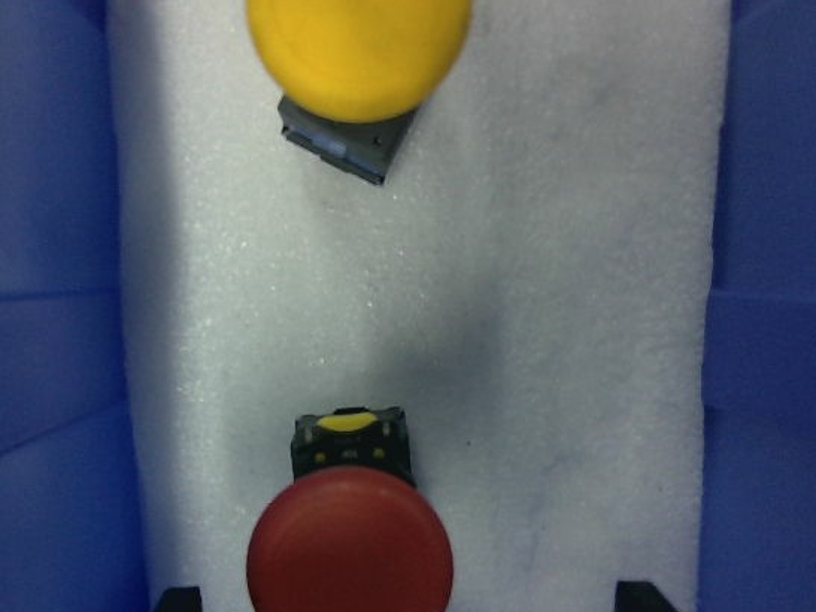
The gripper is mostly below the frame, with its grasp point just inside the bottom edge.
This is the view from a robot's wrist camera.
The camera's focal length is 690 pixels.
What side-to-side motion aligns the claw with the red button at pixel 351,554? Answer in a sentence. Lining my fingers up with the red button at pixel 351,554 takes a sideways move of 12 mm left.
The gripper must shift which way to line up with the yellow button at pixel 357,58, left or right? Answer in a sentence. In the photo, the yellow button at pixel 357,58 is found to the left of the gripper.
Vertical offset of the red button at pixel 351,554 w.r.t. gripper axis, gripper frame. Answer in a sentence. Looking through the wrist camera, the vertical separation between the gripper's forward line and the red button at pixel 351,554 is 25 mm up.
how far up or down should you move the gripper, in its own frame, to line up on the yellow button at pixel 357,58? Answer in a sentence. Relative to where the jaws point in the wrist view, the yellow button at pixel 357,58 is 112 mm up.
